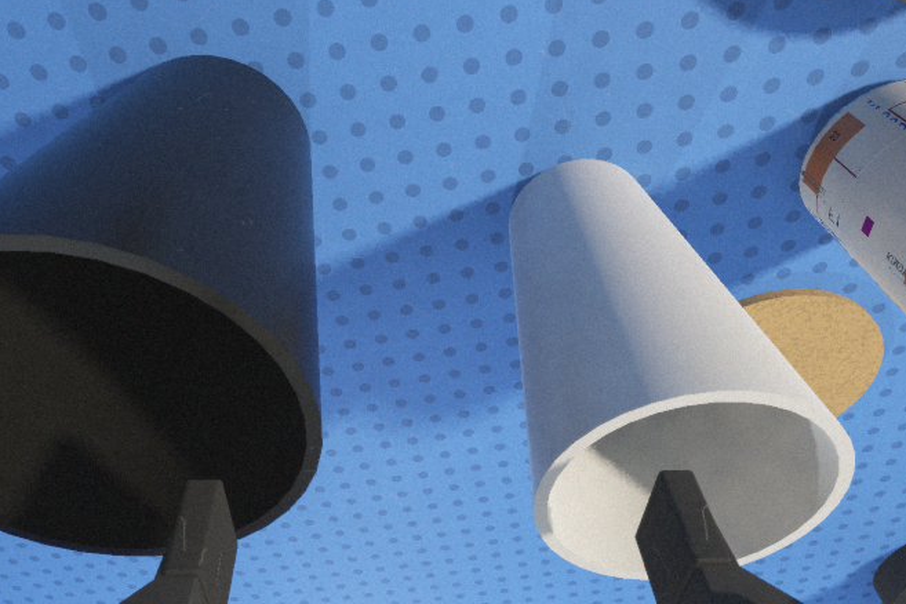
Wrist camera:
Input: Would you say the cup @ [99, 349] is left or right of the gripper?
Output: It's left for the cup @ [99, 349].
Input: The cup @ [641, 355] and pixel [880, 324], which one is more close to the robot fingers?
Output: Should be the cup @ [641, 355].
Input: what is distance of the cup @ [99, 349] to the camera
Output: 18.1 centimeters.
